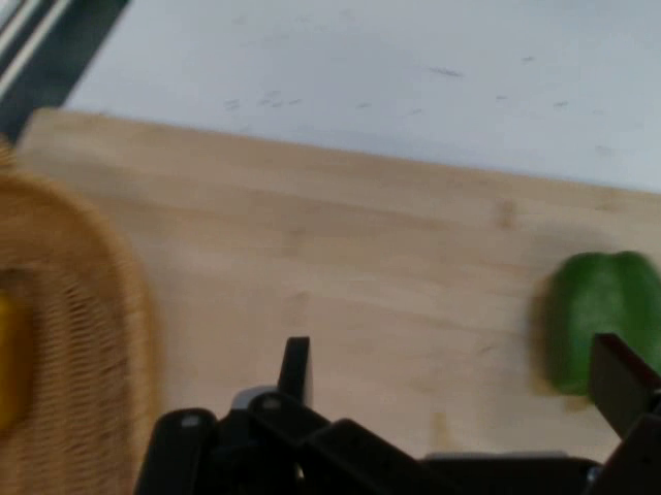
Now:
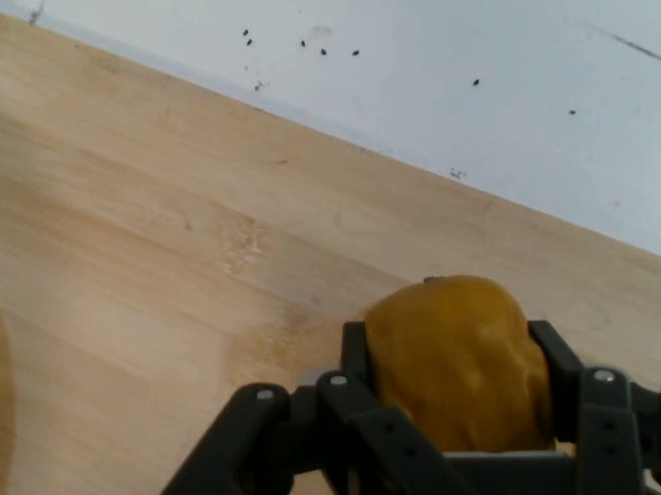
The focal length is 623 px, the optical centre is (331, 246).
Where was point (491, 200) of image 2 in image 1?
[390, 160]
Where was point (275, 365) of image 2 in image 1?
[294, 259]
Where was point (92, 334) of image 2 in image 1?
[195, 263]
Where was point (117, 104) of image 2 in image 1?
[181, 149]
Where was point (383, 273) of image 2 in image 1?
[341, 205]
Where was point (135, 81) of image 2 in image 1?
[189, 136]
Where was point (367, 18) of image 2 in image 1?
[308, 82]
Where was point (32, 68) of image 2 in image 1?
[129, 139]
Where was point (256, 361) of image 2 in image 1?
[284, 259]
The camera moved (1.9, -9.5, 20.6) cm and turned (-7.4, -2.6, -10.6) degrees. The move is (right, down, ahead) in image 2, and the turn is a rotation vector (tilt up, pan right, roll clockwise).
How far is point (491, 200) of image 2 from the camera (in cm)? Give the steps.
Same point in image 1: (390, 160)
Lens distortion: small
Corrected for the turn = (390, 160) rotated by (7.4, 2.6, 10.6) degrees = (443, 91)
Disparity in y = 91 - 200 = -109 px
Pixels from centre = 91 - 246 = -155 px
Depth = (focal length · move down - pixels from centre · move ahead) / disparity = (623 · (-9.5) - (-155) · 20.6) / (-109) = (-5918.5 - (-3193)) / (-109) = -2725.5 / (-109) = 25.0 cm
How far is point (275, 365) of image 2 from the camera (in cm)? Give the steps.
Same point in image 1: (294, 259)
Lens distortion: small
Corrected for the turn = (294, 259) rotated by (7.4, 2.6, 10.6) degrees = (328, 174)
Disparity in y = 174 - 365 = -191 px
Pixels from centre = 174 - 246 = -72 px
Depth = (focal length · move down - pixels from centre · move ahead) / disparity = (623 · (-9.5) - (-72) · 20.6) / (-191) = (-5918.5 - (-1483.2)) / (-191) = -4435.3 / (-191) = 23.2 cm
